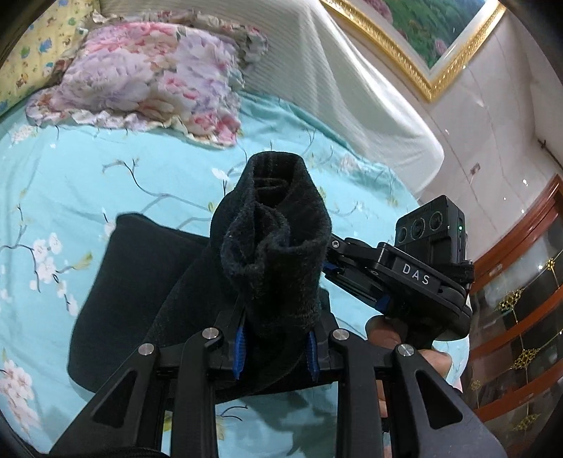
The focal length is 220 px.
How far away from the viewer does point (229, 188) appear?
330mm

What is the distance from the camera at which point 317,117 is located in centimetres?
53.7

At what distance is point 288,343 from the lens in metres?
0.092

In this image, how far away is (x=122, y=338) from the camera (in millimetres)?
140

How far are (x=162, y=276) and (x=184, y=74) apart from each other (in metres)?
0.366

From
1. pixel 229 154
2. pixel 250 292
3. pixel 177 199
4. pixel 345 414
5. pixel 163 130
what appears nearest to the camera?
pixel 345 414

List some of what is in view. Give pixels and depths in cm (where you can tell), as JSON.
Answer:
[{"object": "pink-and-purple floral pillow", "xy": [151, 81], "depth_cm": 26.5}, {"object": "black pants", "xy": [116, 282], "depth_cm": 15.5}, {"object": "white padded headboard", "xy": [335, 88], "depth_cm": 47.8}, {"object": "wooden cabinet", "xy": [521, 317]}, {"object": "turquoise flowered bedsheet", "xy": [71, 182]}]

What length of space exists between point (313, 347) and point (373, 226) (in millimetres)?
511

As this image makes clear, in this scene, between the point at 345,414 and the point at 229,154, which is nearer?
the point at 345,414

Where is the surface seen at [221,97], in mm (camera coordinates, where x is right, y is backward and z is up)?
(-115, -368, 280)

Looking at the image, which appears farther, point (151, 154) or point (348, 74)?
point (348, 74)

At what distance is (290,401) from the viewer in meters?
0.185

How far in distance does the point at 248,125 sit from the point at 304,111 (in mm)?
168

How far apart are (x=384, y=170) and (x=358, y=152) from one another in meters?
0.117

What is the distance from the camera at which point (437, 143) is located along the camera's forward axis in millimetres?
741

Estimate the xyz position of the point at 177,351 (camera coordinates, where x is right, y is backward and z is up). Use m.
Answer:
(-0.040, -0.071, -0.047)

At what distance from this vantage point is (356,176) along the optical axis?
627mm

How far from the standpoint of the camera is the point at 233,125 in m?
0.418
